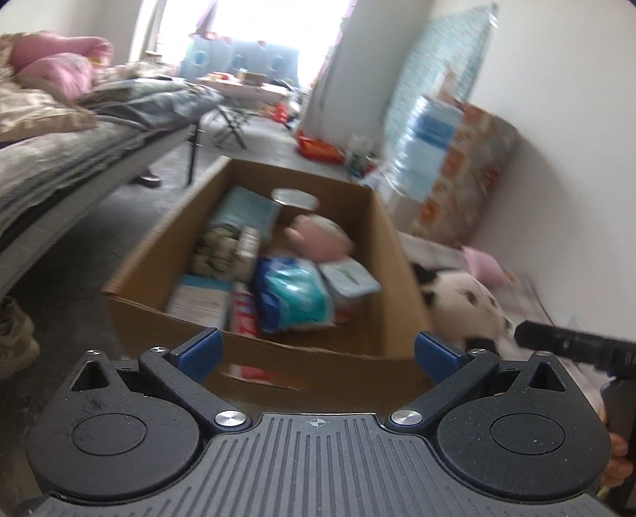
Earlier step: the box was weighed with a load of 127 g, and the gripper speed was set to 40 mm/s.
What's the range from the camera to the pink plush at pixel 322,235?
Depth: 17.4 inches.

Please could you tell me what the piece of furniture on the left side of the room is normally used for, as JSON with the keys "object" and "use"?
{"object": "bed", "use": "sleeping or resting"}

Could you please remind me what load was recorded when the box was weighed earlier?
The recorded load was 127 g.

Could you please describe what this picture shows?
A black and grey gripper with blue pads is in front of an open cardboard box of assorted items in a room with a bed, a panda plush and a bright window.

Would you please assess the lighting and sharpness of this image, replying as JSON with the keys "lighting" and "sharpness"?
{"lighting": "daylight from a bright, overexposed window in the background", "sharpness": "the gripper is fairly sharp, while much of the rest of the scene is blurry"}

